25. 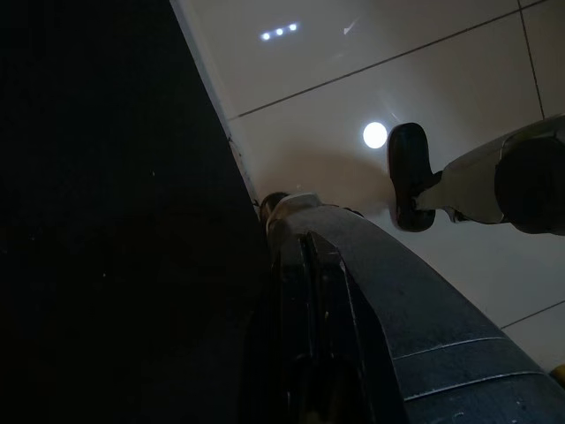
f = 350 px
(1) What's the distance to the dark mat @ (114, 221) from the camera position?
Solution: 534mm
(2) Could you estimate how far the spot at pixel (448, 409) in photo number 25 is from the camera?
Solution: 85mm
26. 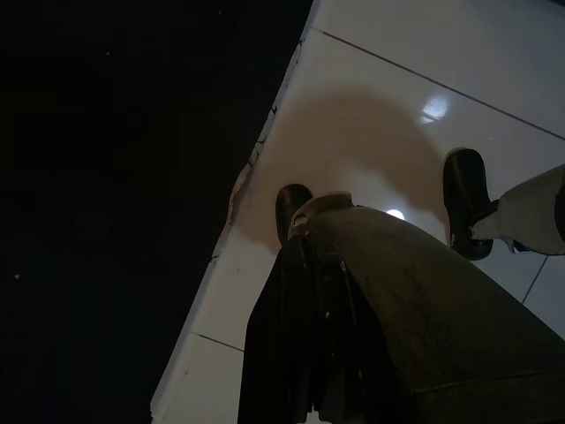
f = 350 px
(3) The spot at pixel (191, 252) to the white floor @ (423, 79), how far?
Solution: 481mm
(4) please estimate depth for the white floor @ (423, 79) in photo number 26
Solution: 586mm
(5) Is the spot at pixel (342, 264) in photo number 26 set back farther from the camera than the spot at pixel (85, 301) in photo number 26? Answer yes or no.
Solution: no
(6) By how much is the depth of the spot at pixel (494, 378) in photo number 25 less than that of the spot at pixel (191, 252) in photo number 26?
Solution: 489mm
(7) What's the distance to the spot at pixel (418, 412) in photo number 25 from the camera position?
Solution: 84mm
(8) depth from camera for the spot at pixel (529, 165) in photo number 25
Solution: 289mm
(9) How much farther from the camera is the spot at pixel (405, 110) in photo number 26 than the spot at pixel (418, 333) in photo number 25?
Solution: 486mm
